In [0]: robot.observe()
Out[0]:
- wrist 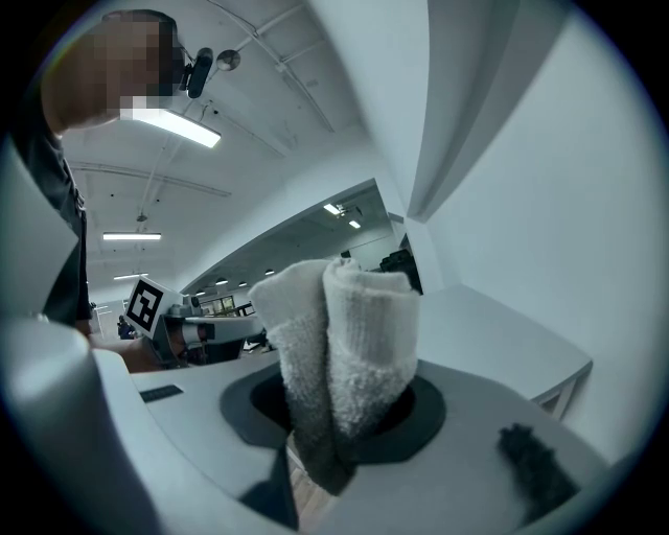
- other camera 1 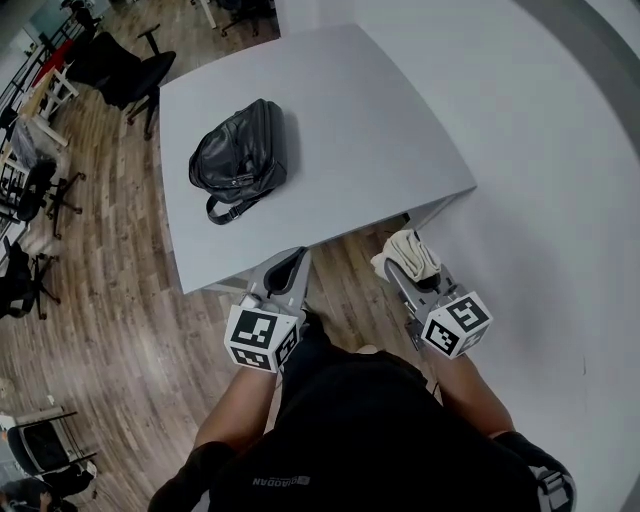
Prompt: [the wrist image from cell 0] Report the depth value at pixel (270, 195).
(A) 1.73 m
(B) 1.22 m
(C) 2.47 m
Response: (C) 2.47 m

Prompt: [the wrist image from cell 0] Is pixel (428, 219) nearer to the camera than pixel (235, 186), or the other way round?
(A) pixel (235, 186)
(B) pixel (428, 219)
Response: (B) pixel (428, 219)

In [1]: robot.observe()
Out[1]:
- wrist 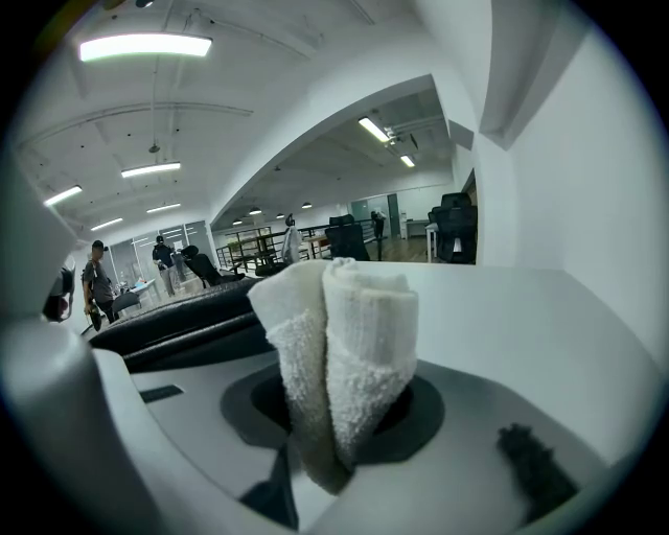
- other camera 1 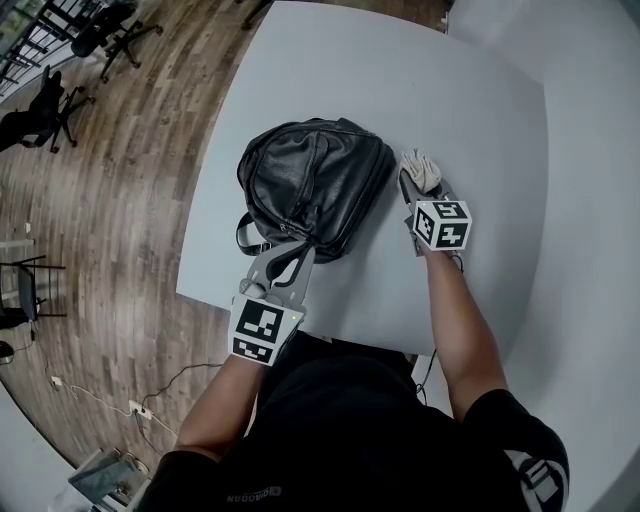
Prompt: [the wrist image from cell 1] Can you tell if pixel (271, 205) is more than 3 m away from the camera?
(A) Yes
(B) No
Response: (A) Yes

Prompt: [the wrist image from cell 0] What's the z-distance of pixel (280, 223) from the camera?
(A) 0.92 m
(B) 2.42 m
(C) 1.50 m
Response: (B) 2.42 m

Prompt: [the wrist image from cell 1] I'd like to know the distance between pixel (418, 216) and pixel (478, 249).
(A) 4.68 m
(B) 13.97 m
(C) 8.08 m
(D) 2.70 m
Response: (A) 4.68 m

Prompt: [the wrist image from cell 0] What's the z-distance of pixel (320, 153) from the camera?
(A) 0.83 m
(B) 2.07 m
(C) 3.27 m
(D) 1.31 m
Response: (B) 2.07 m

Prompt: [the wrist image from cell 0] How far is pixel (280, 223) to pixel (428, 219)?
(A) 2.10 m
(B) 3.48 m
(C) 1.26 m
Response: (A) 2.10 m

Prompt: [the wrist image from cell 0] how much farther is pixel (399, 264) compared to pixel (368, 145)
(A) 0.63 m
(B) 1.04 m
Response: (A) 0.63 m

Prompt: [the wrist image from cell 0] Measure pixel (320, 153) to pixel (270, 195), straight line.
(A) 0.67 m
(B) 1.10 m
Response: (B) 1.10 m

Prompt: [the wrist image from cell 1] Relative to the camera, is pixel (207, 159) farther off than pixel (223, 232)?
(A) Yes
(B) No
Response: (B) No

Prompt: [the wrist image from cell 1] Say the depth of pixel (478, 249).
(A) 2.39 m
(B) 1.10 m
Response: (B) 1.10 m

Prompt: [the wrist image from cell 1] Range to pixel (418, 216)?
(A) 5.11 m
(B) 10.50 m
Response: (A) 5.11 m

